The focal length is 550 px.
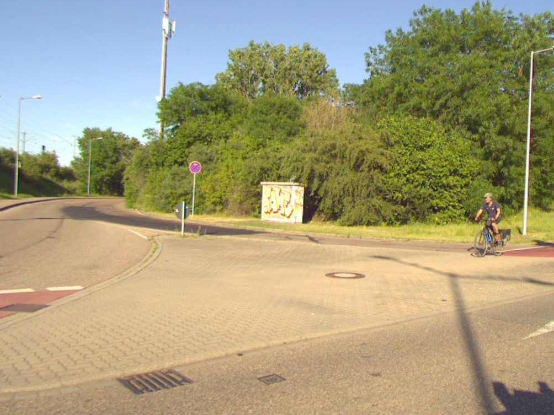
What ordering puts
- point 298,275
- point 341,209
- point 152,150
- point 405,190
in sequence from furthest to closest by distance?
point 152,150 → point 341,209 → point 405,190 → point 298,275

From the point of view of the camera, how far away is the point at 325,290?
8886 millimetres

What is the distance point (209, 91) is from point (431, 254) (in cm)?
3255

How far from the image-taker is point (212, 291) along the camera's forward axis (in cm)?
844

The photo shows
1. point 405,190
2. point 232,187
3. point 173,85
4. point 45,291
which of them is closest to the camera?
point 45,291

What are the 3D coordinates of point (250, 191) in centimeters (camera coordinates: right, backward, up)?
(-152, -3268, 92)

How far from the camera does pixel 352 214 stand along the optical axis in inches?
1078

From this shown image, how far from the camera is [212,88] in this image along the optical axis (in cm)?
4411

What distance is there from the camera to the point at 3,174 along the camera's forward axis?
64.0 meters

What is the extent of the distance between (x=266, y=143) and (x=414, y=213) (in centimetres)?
1231

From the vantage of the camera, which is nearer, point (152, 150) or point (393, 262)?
point (393, 262)

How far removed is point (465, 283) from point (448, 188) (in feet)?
60.7

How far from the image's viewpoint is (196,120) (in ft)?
133

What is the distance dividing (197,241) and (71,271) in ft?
21.3

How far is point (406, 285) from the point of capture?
9.36 meters

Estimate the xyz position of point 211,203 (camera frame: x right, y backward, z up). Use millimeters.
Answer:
(-4025, -34777, 258)

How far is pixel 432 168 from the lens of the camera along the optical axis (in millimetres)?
26568

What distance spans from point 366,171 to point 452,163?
14.7 ft

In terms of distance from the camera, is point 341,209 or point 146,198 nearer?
point 341,209

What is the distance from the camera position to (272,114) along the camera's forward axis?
37.4 m

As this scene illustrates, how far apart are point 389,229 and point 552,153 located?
14.0 meters

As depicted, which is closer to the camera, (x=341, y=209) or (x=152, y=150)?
(x=341, y=209)

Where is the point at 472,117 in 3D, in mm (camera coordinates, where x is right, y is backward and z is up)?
(11990, -32664, 5335)
